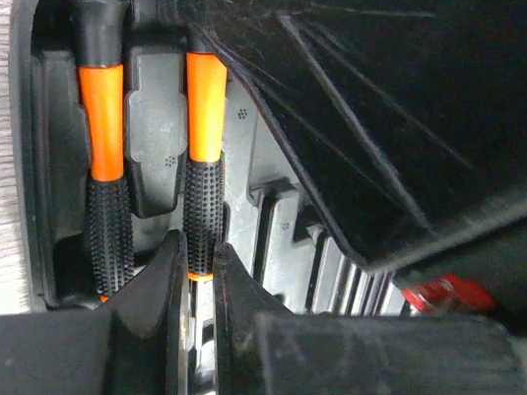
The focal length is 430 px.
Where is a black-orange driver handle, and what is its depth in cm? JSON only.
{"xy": [205, 68], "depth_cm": 11.5}
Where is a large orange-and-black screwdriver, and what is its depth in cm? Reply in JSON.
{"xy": [98, 11], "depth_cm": 9.8}
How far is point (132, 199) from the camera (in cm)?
13.0
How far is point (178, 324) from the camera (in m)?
0.093
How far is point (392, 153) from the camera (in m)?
0.073
